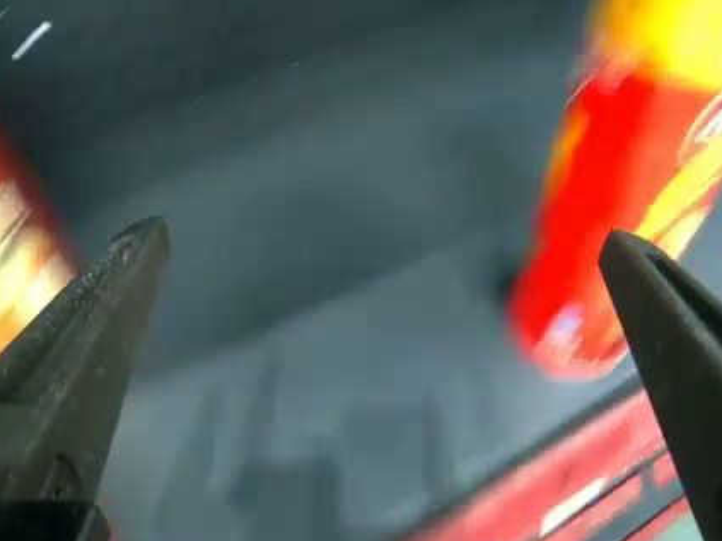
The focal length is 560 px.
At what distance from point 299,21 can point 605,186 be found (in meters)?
0.258

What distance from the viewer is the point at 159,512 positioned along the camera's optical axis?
0.815ft

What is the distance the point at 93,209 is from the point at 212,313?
13.4 cm

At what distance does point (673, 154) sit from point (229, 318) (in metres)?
0.231

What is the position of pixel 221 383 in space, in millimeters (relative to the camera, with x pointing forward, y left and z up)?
(292, 74, -59)

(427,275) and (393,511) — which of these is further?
(427,275)

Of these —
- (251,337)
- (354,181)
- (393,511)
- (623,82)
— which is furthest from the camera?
(354,181)

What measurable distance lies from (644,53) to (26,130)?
1.106 feet

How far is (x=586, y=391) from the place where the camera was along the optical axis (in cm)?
28.7

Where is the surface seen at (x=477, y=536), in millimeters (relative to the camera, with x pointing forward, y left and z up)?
(263, -54, -125)

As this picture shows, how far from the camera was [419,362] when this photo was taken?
0.298 metres

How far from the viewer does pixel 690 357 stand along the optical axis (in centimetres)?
9.5

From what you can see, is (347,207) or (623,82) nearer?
(623,82)

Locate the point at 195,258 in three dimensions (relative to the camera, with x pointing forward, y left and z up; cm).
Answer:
(35.0, 10.5, 0.8)

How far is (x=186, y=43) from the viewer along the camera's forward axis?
1.159ft

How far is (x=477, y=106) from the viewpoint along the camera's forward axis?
446mm

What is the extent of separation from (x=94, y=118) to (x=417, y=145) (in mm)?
223

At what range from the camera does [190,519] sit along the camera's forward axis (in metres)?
0.247

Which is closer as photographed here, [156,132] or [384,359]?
[384,359]

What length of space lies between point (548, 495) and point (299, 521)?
12.5 cm

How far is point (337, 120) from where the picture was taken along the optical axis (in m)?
0.440

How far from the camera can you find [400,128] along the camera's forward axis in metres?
0.432

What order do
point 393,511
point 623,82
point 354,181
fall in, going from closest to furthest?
1. point 623,82
2. point 393,511
3. point 354,181
